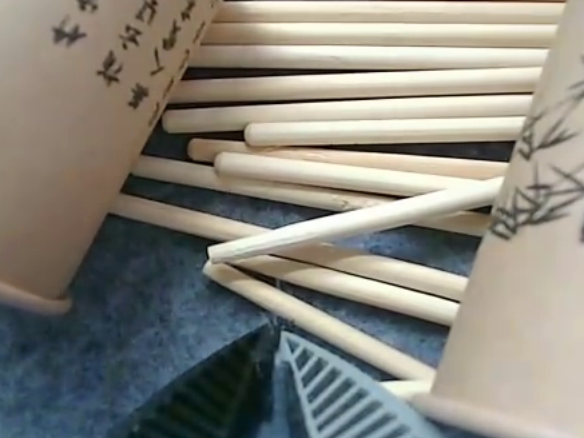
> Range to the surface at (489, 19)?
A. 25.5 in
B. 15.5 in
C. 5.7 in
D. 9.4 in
C
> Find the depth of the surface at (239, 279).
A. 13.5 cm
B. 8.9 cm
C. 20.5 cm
A
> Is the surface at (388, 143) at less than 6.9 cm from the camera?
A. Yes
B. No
B
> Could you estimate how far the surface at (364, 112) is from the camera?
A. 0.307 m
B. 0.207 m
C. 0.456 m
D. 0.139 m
D
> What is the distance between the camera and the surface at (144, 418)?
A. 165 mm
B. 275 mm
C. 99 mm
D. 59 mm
C
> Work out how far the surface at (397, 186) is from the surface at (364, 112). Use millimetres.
19 mm
